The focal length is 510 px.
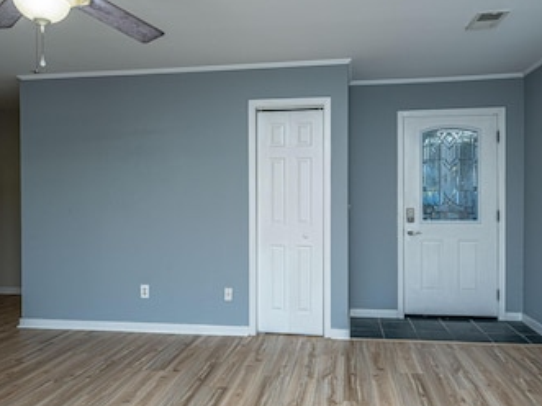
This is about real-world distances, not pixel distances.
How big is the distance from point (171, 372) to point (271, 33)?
255 centimetres

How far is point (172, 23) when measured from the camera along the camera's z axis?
339cm

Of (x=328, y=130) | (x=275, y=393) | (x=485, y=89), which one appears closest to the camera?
(x=275, y=393)

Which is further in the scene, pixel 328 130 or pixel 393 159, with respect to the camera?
pixel 393 159

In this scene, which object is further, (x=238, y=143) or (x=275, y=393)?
(x=238, y=143)

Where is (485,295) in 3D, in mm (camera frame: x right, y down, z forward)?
(2101, 925, 5433)

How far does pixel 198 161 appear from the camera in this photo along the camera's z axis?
4651 millimetres

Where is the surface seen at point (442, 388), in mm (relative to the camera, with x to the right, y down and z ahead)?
(1078, 1195, 3452)

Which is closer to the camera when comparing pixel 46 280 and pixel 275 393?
pixel 275 393

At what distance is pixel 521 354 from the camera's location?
425cm

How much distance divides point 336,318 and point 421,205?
166 cm

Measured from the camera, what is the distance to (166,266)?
15.3 ft

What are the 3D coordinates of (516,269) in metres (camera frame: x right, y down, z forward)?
(2.37, 0.65, 5.38)

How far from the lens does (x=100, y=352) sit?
3978mm

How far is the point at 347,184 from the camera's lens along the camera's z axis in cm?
492

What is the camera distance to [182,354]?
4006 mm

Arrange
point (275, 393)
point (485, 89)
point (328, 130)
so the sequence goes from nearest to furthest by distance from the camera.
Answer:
point (275, 393) → point (328, 130) → point (485, 89)

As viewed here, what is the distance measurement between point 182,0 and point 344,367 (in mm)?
2768

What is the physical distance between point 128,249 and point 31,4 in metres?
3.05

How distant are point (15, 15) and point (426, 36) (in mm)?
2889

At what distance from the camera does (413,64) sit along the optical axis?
4.78m

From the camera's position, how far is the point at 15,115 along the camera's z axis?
634 centimetres

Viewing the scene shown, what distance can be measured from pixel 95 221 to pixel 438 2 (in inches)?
132
